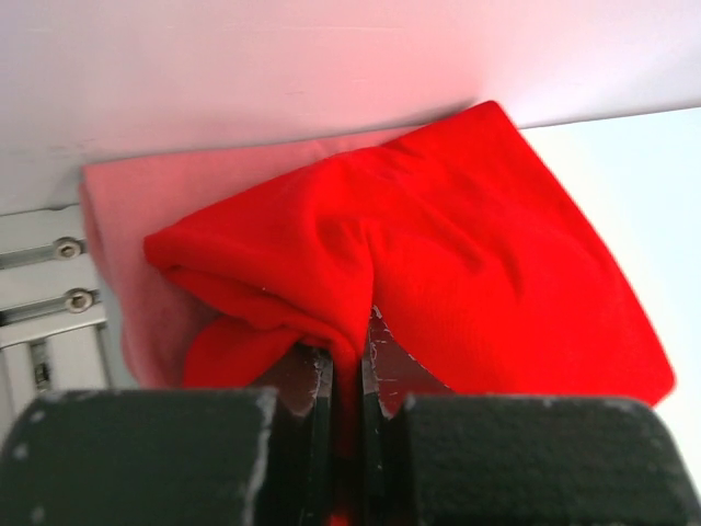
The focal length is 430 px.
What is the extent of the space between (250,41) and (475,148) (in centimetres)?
14.7

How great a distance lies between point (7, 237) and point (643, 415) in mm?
269

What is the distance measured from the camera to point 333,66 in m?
0.200

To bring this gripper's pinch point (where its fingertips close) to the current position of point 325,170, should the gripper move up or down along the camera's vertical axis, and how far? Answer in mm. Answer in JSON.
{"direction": "up", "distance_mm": 62}

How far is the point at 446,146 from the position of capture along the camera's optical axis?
25.3 cm

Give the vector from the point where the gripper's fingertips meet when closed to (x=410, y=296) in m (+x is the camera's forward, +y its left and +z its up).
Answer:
(0.034, -0.026, 0.005)

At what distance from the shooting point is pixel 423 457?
0.103ft

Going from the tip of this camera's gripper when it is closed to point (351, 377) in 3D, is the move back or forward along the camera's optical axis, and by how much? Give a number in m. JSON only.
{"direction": "back", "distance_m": 0.059}

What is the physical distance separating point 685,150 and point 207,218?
46.5cm

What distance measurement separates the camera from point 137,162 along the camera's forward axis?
206mm

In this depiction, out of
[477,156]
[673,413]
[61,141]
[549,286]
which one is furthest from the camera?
[673,413]

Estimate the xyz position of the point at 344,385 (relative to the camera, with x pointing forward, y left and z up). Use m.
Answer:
(0.088, 0.002, -0.024)

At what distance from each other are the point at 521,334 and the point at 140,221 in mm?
184

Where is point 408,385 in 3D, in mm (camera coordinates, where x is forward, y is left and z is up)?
(82, -10, -23)

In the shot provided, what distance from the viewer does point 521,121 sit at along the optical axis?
0.337 meters

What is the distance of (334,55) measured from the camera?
0.633ft

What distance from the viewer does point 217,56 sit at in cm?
17.0

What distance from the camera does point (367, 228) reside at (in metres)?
0.184

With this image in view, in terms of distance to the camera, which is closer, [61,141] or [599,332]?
[61,141]

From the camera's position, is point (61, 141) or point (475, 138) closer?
point (61, 141)

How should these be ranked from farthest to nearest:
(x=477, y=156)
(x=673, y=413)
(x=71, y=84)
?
(x=673, y=413)
(x=477, y=156)
(x=71, y=84)

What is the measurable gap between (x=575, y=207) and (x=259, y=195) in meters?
0.186

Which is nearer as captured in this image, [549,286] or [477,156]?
[549,286]

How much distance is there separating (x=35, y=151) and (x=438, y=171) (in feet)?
0.638

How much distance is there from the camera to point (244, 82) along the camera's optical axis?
0.622ft

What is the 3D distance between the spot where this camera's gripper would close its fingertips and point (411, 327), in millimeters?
41

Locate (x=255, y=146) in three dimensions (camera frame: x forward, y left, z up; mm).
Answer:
(239, 55, 67)
